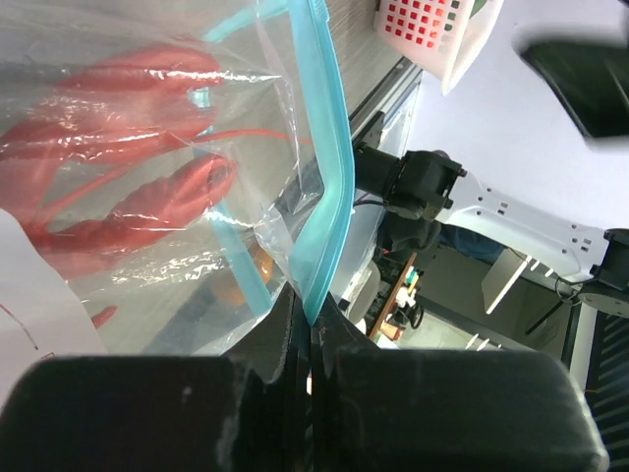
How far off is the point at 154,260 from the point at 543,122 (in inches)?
27.17

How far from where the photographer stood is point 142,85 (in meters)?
0.20

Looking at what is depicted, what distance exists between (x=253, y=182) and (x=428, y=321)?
14.065 ft

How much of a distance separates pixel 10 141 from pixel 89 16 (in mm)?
64

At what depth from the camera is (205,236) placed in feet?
1.00

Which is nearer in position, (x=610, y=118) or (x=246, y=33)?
(x=610, y=118)

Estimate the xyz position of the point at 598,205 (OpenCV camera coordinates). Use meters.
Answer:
(0.526, -0.062, 0.711)

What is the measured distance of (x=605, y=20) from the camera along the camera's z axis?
21.30 inches

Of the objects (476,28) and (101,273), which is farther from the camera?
(476,28)

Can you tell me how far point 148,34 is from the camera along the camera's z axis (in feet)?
0.65

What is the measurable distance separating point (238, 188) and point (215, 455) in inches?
11.53

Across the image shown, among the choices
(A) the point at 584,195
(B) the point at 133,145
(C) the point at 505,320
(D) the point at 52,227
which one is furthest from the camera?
(C) the point at 505,320

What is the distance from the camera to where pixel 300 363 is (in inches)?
3.02

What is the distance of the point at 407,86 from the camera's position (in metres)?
0.69

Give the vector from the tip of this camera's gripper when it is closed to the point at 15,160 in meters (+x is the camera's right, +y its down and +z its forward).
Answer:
(-0.126, -0.052, 0.016)

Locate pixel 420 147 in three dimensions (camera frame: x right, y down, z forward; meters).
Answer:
(0.231, -0.201, 0.851)

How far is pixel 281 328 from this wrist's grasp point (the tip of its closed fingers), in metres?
0.06

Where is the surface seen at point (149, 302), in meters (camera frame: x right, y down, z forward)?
(-0.124, 0.048, 0.288)

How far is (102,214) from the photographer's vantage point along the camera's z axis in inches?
8.54

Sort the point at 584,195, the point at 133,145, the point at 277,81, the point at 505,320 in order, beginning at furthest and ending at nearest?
the point at 505,320
the point at 584,195
the point at 277,81
the point at 133,145

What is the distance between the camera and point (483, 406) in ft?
0.10

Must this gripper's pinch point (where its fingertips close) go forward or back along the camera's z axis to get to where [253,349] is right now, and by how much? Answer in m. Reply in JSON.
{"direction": "back", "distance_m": 0.069}

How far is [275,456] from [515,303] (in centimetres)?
439.4

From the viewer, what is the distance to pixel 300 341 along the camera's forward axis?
8.7 cm

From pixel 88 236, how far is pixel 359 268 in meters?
0.83

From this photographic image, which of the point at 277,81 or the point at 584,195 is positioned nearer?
the point at 277,81

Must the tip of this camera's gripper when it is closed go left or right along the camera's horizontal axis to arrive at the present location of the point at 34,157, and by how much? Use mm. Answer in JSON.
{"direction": "left", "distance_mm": 123}
